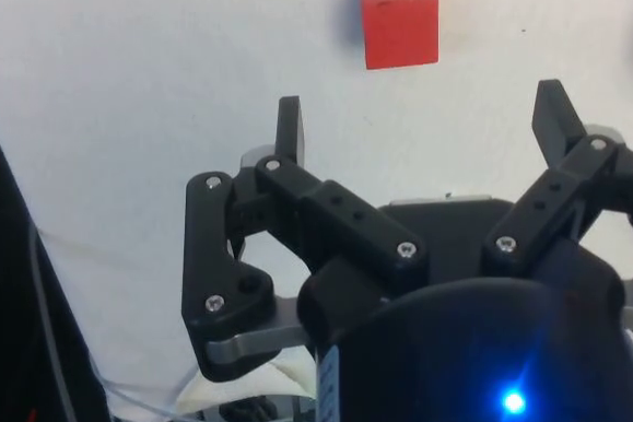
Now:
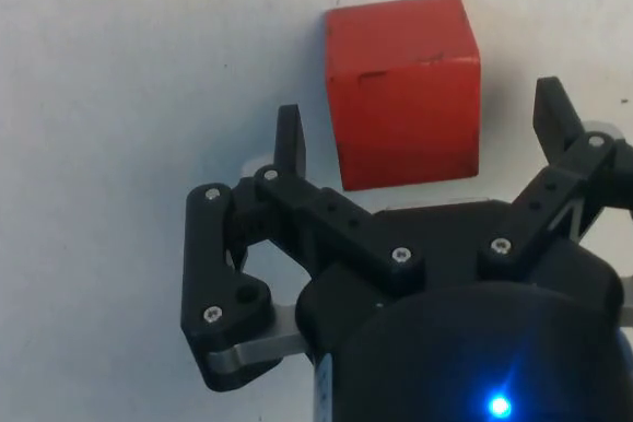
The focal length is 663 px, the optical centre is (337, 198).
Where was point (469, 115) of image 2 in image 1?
[433, 26]
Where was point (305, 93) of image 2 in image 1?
[345, 21]
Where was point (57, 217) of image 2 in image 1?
[192, 96]
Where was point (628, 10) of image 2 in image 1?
out of view
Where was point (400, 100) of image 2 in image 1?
[398, 16]
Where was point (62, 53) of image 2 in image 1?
out of view
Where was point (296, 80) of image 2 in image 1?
[340, 13]
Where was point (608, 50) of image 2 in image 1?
[513, 0]
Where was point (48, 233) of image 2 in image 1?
[185, 107]
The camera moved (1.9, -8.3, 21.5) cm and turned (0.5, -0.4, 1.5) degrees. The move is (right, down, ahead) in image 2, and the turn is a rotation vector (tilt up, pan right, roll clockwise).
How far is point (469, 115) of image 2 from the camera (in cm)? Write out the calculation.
In image 1: (433, 26)
Lens distortion: small
Without the rotation = (433, 26) rotated by (-0.5, 0.4, -1.5) degrees = (433, 29)
Parallax in y = 29 - 115 = -86 px
Pixels from centre = 29 - 198 = -169 px
Depth = (focal length × move down - pixels from centre × move ahead) / parallax = (663 × (-8.3) - (-169) × 21.5) / (-86) = (-5502.9 - (-3633.5)) / (-86) = -1869.4 / (-86) = 21.7 cm
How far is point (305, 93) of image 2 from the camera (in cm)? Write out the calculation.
In image 1: (345, 21)
Lens distortion: small
Without the rotation = (345, 21) rotated by (-0.5, 0.4, -1.5) degrees = (345, 27)
Parallax in y = 27 - 93 = -66 px
Pixels from centre = 27 - 198 = -171 px
Depth = (focal length × move down - pixels from centre × move ahead) / parallax = (663 × (-8.3) - (-171) × 21.5) / (-66) = (-5502.9 - (-3676.5)) / (-66) = -1826.4 / (-66) = 27.7 cm
